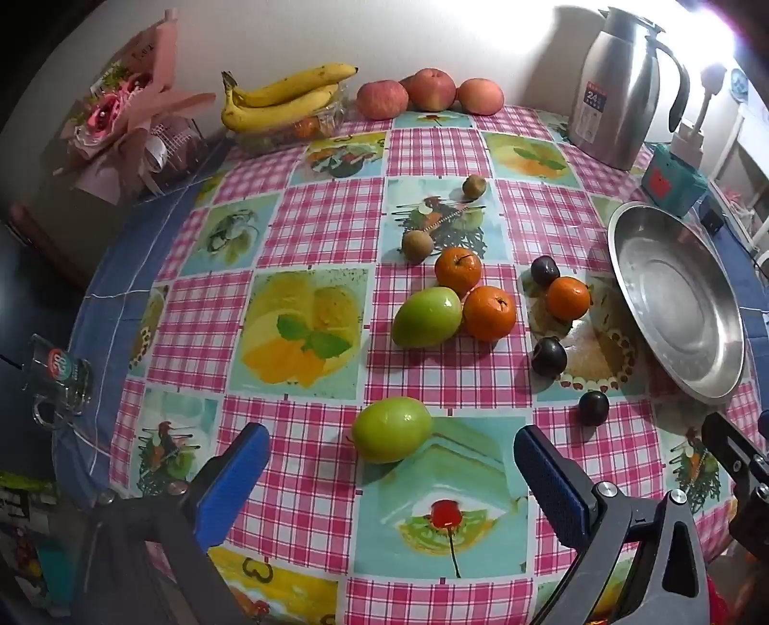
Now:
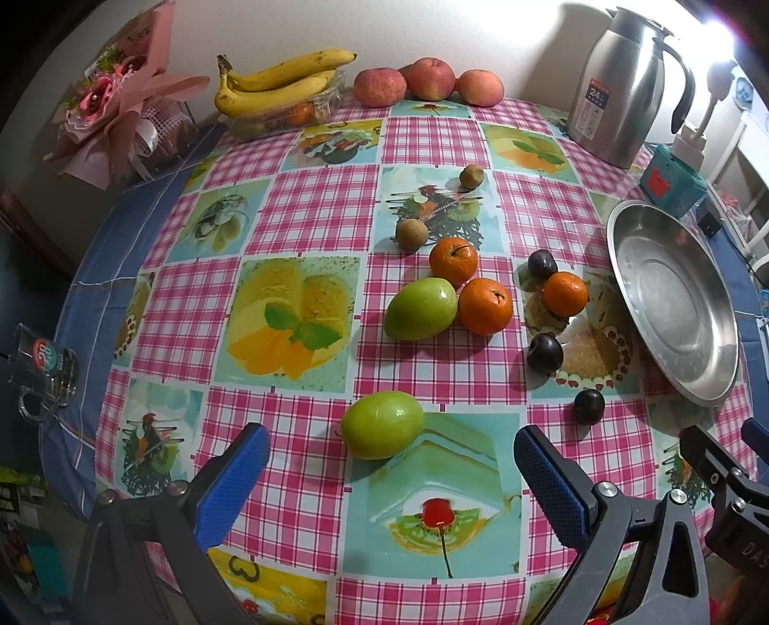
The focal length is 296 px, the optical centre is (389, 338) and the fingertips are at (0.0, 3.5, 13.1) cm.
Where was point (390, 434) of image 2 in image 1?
[399, 439]
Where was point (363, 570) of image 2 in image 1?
[373, 571]
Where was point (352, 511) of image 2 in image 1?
[363, 513]
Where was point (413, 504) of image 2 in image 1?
[421, 506]
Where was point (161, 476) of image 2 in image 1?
[174, 481]
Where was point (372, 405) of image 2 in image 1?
[381, 411]
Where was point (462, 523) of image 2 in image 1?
[469, 524]
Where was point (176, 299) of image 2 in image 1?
[190, 311]
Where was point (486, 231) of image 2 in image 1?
[490, 240]
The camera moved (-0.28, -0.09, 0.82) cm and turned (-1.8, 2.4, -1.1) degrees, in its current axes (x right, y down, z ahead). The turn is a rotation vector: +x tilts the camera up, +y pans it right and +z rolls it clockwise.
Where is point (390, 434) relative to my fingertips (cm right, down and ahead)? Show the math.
Match in image 1: (399, 439)
Lens distortion: small
With the camera's turn undone = (399, 439) rotated by (1.8, -2.4, 1.1) degrees = (385, 429)
Disparity in x = 385 − 390 = -5 px, too small to triangulate
Depth by eye ≈ 15.8 cm
Right of the camera ≈ 0.1 cm
Down from the camera ≈ 5.3 cm
From the fingertips = (right, down, depth) − fingertips = (0.1, 5.3, 15.8) − (0.0, 3.5, 13.1) = (0.1, 1.8, 2.7) cm
Would closing now pinch that exact spot? no
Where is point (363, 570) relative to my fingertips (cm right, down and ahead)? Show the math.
Match in image 1: (373, 571)
Lens distortion: too large to triangulate
Depth by eye ≈ 14.5 cm
Right of the camera ≈ -1.7 cm
Down from the camera ≈ 14.8 cm
From the fingertips = (right, down, depth) − fingertips = (-1.7, 14.8, 14.5) − (0.0, 3.5, 13.1) = (-1.7, 11.3, 1.4) cm
Would closing now pinch that exact spot? no
